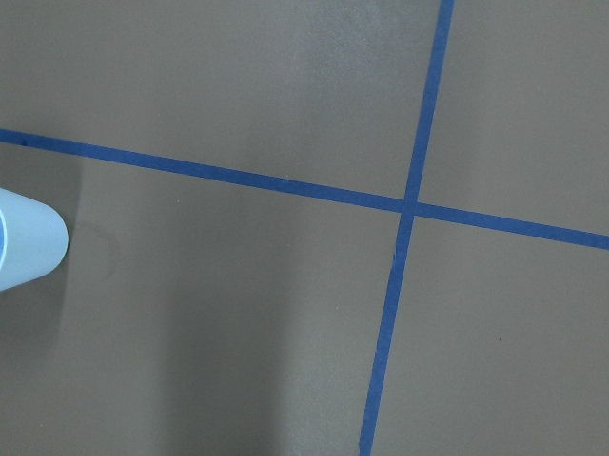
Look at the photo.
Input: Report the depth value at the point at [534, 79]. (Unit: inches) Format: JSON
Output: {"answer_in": 12.7}
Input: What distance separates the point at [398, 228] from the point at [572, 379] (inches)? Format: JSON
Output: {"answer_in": 6.7}
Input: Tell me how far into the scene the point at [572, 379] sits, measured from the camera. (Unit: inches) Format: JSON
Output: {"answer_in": 12.8}
